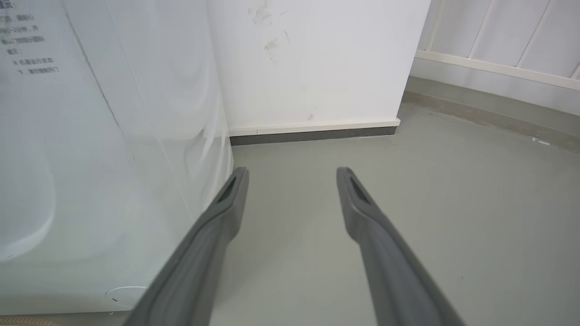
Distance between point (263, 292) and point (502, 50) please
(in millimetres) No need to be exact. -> Roughly 1530 mm in a straight line.
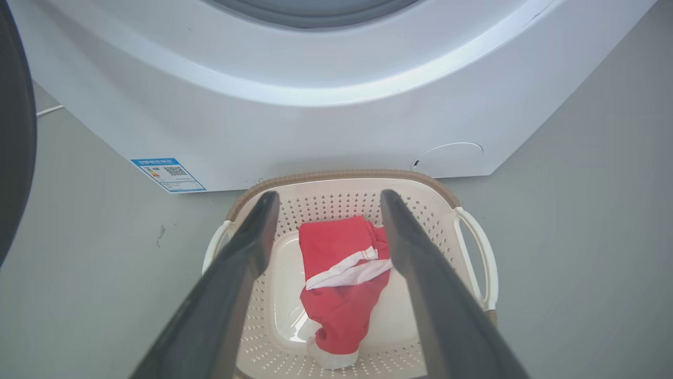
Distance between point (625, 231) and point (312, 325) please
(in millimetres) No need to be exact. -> Roughly 591 mm in a straight line.
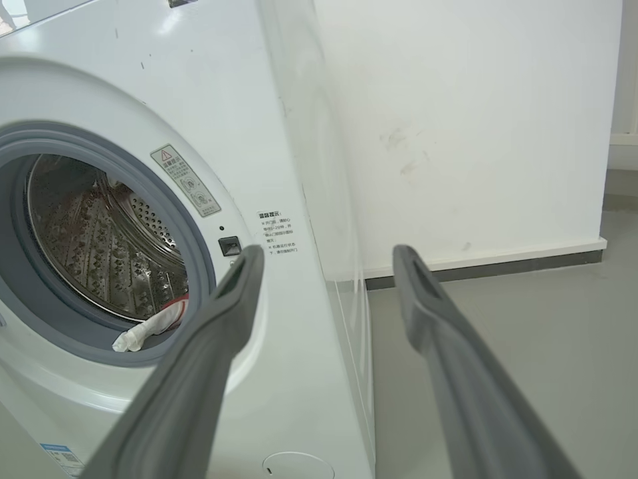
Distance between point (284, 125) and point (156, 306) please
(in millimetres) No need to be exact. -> Roughly 594 mm in a straight line.
